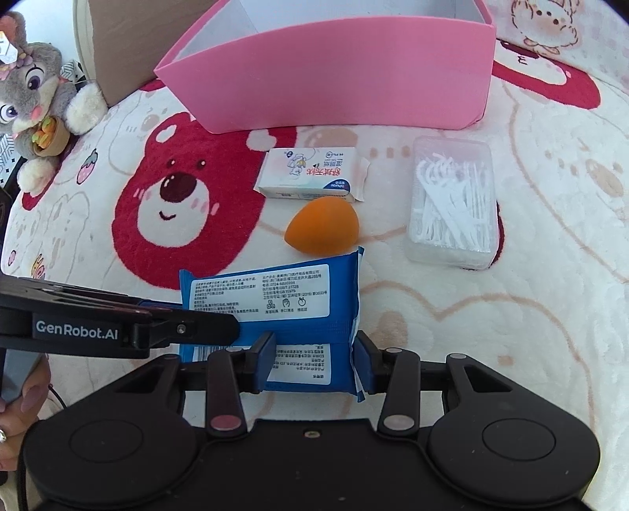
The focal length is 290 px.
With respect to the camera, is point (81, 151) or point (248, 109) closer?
point (248, 109)

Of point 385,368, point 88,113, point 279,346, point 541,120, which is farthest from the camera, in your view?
point 88,113

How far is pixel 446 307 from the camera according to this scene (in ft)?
0.533

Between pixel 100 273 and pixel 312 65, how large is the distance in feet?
0.972

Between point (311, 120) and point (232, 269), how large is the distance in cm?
14.8

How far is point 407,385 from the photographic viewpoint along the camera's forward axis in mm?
72

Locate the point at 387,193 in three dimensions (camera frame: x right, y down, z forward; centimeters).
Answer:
(5.5, -5.6, 20.1)

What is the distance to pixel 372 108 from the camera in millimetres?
207

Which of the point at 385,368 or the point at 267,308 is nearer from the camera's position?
the point at 385,368

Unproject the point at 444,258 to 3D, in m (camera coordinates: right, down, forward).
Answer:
(0.081, -0.008, 0.167)

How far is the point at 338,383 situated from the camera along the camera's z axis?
0.129 meters

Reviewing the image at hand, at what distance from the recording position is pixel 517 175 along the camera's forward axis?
0.171 meters

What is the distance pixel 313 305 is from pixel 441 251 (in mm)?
86

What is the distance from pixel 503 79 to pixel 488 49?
0.431ft

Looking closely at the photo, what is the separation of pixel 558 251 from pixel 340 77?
0.199 meters

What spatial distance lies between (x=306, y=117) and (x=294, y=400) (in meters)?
0.228

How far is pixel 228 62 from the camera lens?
17.8 cm

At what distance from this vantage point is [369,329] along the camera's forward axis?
173 mm

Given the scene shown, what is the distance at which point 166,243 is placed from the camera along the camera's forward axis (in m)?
0.250

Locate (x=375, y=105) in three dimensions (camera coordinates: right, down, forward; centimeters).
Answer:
(5.1, -13.3, 20.2)

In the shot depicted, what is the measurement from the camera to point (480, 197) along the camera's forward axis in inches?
6.13

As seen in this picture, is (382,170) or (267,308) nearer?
(267,308)

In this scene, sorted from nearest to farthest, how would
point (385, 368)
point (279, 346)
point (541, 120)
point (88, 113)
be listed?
point (385, 368) → point (279, 346) → point (541, 120) → point (88, 113)
